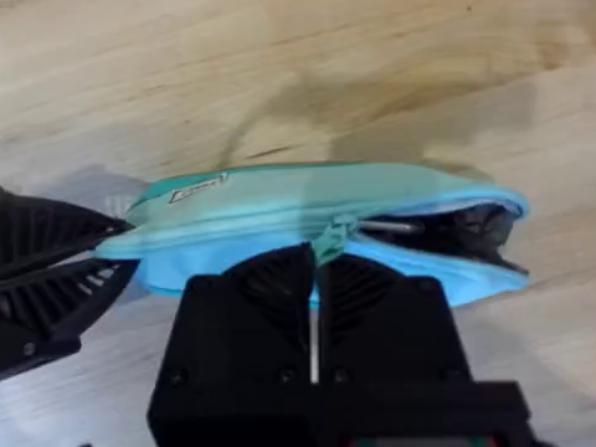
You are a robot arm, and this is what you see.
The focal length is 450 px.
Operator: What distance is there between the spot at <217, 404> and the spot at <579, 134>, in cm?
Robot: 29.5 cm
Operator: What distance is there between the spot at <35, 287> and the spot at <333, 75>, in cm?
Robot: 21.1 cm
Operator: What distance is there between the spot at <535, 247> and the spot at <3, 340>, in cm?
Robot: 30.6 cm
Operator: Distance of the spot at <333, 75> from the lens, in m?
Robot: 0.298 m
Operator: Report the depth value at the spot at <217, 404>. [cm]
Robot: 9.6 cm
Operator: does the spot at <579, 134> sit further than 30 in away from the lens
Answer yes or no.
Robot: no
